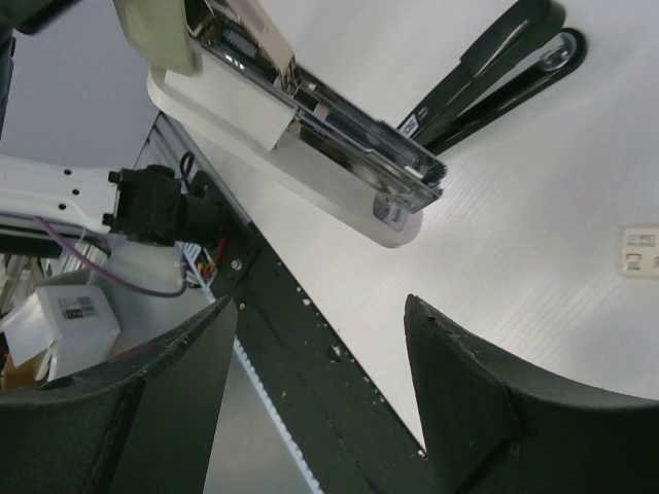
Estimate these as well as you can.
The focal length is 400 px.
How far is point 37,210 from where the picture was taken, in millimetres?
Roughly 395 mm.
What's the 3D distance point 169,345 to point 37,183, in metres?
Estimated: 0.396 m.
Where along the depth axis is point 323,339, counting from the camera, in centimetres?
41.7 cm from the camera.
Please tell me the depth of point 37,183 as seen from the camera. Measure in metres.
Depth: 0.390 m.
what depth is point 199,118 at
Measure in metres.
The camera is 0.122 m from point 199,118.
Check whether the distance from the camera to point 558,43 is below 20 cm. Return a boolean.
False
